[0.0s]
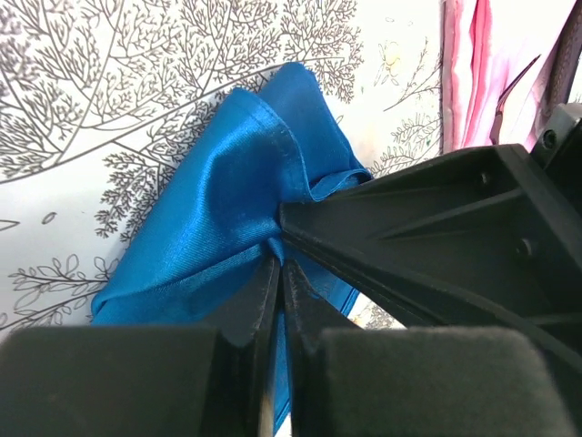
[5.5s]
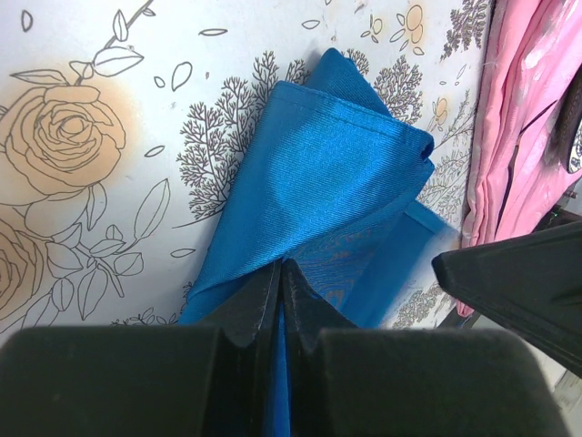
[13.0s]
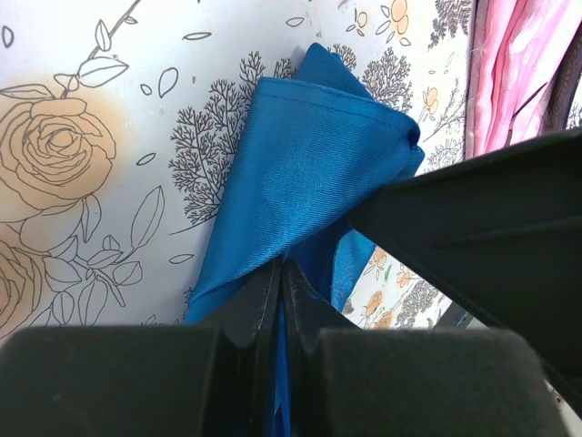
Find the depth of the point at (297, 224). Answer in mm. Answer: 117 millimeters.
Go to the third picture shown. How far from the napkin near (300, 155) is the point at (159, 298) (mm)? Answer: 68 millimeters.
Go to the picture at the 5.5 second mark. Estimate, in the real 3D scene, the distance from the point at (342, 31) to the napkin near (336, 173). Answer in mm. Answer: 53 millimeters.
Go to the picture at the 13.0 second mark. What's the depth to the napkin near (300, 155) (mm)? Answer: 114 millimeters.
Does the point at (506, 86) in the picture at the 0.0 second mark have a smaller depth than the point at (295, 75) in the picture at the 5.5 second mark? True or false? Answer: False.
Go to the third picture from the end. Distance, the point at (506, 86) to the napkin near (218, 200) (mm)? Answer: 217 millimeters.
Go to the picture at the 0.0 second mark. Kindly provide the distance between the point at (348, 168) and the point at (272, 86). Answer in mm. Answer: 50 millimeters.
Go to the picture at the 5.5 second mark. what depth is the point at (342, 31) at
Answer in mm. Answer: 127 millimeters.
